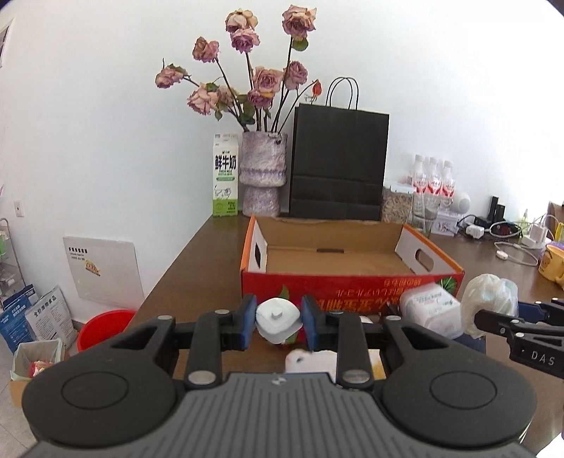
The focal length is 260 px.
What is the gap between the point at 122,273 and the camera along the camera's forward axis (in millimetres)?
954

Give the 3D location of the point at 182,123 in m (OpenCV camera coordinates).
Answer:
(-0.312, -0.361, 0.751)

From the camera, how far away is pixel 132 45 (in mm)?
634

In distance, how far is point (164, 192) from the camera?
2.737 ft

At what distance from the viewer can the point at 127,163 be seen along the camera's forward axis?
31.35 inches

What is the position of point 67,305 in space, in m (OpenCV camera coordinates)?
(-1.165, 0.381, 1.057)

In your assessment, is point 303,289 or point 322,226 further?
point 322,226

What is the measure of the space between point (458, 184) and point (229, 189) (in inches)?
31.48

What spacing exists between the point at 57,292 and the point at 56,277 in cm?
8.3

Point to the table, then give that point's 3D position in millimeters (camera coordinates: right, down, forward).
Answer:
[197, 268], at (-149, 59, 459)

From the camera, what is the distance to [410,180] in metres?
0.76

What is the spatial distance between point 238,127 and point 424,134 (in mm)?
613

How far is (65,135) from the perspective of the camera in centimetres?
74.4

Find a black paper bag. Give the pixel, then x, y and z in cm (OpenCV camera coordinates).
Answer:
[338,162], at (15.9, -19.9, 68.4)

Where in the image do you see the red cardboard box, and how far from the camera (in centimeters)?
[353, 254], 54.8 centimeters

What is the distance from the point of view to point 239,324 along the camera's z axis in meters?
0.10

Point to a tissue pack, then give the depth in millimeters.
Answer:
(432, 305), 277 millimeters

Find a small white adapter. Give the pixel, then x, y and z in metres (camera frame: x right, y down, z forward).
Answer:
[277, 319], at (-0.001, 0.046, 0.140)

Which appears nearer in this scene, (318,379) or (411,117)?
(318,379)

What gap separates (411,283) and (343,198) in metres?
0.42

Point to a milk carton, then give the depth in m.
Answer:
(226, 176), 0.717 m

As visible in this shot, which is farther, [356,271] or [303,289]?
[356,271]

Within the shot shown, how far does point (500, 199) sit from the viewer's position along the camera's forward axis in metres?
0.80
